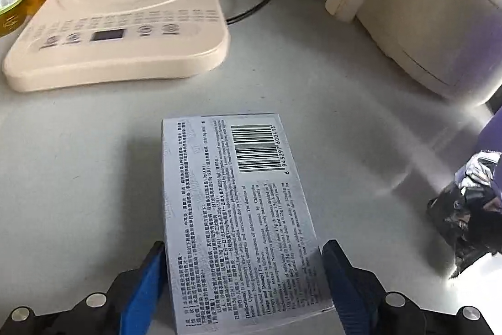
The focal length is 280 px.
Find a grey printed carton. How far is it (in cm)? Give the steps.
Position in the image: (240, 201)
Edges: (164, 234), (308, 208)
Size in pixels = √((308 − 164)² + (234 − 208)²) = 146 px
Actual size ≈ 6.3 cm
Distance = focal length × actual size ÷ size in pixels = 280 × 6.3 ÷ 146 = 12.1 cm
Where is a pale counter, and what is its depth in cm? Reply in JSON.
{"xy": [40, 201], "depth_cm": 12.2}
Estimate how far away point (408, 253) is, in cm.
15.0
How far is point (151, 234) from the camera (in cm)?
12.8
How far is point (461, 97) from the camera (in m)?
0.243
